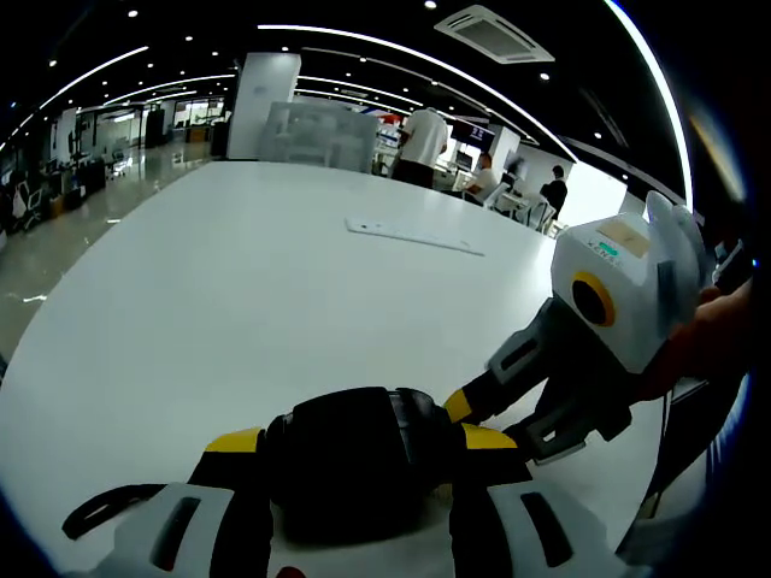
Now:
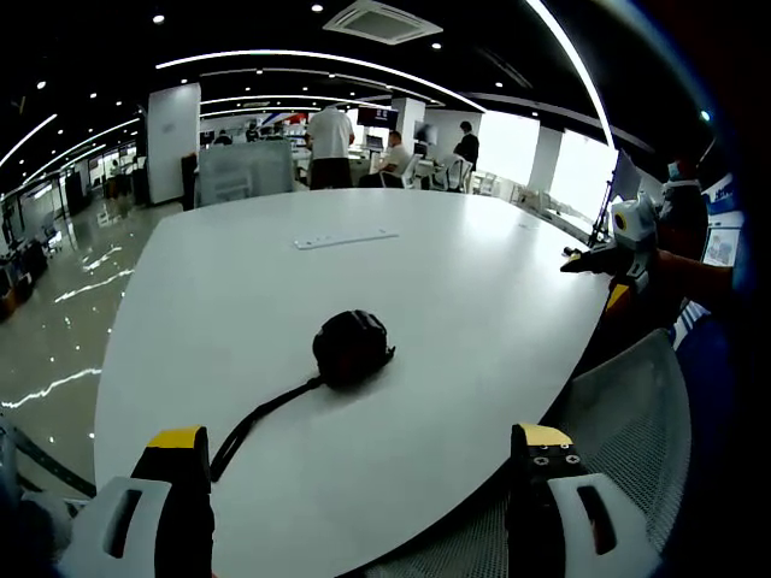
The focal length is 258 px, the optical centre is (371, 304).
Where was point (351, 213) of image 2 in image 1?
[429, 213]
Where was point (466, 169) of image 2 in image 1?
[549, 214]
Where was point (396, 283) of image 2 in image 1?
[477, 323]
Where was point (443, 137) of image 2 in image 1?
[533, 176]
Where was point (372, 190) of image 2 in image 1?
[452, 199]
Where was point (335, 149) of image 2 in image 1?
[423, 155]
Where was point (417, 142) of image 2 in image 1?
[506, 173]
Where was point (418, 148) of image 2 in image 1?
[506, 179]
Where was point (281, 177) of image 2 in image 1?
[359, 158]
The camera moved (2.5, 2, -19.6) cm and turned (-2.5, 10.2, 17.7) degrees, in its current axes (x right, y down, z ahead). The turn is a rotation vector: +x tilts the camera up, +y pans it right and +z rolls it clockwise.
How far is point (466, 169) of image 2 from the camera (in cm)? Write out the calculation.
Same point in image 1: (549, 214)
Lens distortion: too large to triangulate
Depth by eye ≈ 342.7 cm
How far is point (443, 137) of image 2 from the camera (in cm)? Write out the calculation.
Same point in image 1: (533, 176)
Lens distortion: too large to triangulate
Depth by eye ≈ 542.5 cm
